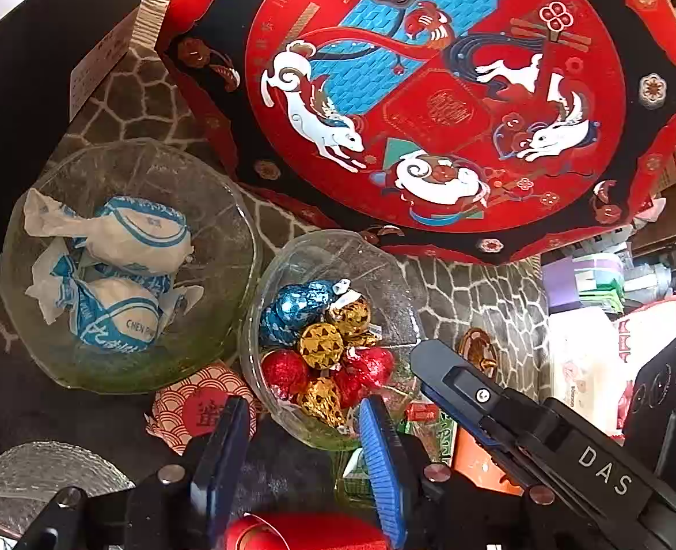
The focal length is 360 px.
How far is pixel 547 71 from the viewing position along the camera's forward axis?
0.107 m

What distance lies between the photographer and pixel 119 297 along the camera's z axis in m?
0.112

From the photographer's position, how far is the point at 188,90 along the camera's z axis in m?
0.154

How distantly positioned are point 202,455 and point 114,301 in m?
0.069

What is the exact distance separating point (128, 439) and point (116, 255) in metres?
0.097

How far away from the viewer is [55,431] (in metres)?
0.119

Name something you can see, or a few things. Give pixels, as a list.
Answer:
- textured glass dish (37, 477)

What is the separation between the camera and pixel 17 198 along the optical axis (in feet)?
0.417

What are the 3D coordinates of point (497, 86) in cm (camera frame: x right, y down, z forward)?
(6.7, -8.0, 12.3)

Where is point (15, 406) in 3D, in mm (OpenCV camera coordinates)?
(-156, 59, 110)

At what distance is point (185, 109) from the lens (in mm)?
216

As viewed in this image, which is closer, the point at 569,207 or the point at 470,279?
the point at 569,207

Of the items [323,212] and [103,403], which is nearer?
[103,403]

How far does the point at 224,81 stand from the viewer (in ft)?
0.485

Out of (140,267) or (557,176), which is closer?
(140,267)

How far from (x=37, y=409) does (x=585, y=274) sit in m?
0.597

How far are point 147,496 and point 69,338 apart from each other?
7.0 centimetres

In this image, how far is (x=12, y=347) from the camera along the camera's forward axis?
11.8 centimetres
